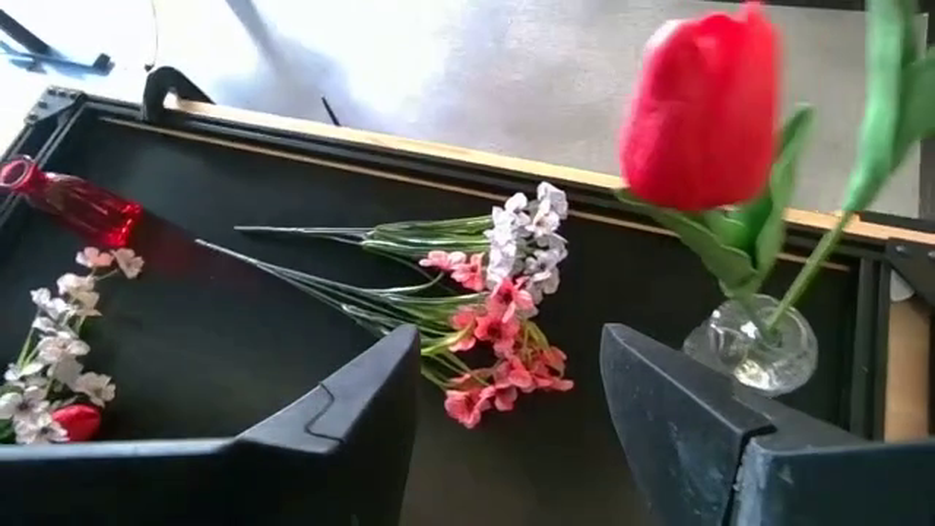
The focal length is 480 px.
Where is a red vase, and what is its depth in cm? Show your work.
Position in the image: (98, 214)
Edge pixels: (58, 217), (76, 177)
Span in pixels = sqrt((76 - 58)^2 + (217 - 177)^2) = 44 px
Real span: about 4.6 cm
Depth = focal length * real span / span in pixels = 480 * 4.6 / 44 = 50.2 cm
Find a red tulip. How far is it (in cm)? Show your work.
Position in the image: (699, 126)
Edge pixels: (632, 102), (776, 109)
Span in pixels = sqrt((776 - 632)^2 + (109 - 102)^2) = 144 px
Real span: about 3.1 cm
Depth = focal length * real span / span in pixels = 480 * 3.1 / 144 = 10.3 cm
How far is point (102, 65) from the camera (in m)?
2.010
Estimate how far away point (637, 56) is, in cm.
156.4
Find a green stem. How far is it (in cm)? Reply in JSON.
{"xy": [823, 250], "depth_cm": 22.7}
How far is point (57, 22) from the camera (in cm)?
218.9
